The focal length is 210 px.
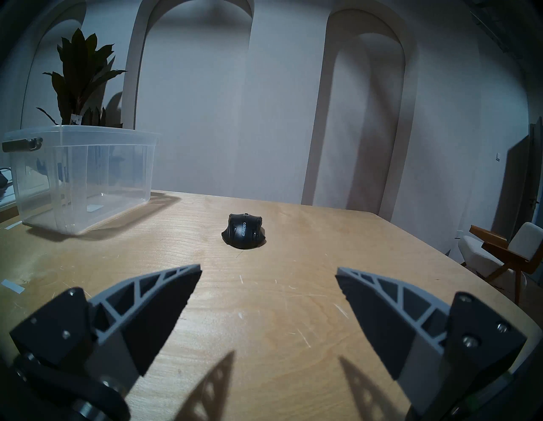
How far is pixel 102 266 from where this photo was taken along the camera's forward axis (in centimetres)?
22.4

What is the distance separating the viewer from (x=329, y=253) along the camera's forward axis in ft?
1.124

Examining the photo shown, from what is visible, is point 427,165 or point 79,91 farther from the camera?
point 427,165

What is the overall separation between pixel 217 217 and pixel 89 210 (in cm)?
23.4

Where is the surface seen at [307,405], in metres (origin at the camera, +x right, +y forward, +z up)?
(0.025, 0.115, -0.129)

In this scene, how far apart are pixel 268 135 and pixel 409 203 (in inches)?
50.70

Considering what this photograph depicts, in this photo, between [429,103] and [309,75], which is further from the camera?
[429,103]

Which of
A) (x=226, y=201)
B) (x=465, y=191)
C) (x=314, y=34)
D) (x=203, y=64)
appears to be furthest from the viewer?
(x=465, y=191)

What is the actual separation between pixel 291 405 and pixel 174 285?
0.113 metres

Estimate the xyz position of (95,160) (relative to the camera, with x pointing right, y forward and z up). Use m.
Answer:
(-0.271, 0.286, 0.075)

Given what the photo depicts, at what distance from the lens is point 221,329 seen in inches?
6.78

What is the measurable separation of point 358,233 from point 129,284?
462 millimetres

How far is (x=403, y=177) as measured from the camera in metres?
1.566

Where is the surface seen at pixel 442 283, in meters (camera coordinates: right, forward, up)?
(0.268, 0.276, -0.114)

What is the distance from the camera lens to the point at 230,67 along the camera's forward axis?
55.11 inches

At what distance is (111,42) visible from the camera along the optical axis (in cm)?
107.5

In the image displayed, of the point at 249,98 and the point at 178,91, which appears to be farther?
the point at 178,91

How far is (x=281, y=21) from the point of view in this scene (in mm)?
1188

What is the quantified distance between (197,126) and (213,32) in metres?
0.708

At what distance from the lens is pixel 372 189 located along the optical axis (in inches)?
69.99

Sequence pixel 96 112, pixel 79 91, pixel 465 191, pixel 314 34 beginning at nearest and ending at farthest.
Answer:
pixel 79 91 < pixel 96 112 < pixel 314 34 < pixel 465 191

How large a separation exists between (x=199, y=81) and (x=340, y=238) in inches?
60.60

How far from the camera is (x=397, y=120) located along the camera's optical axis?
1645mm
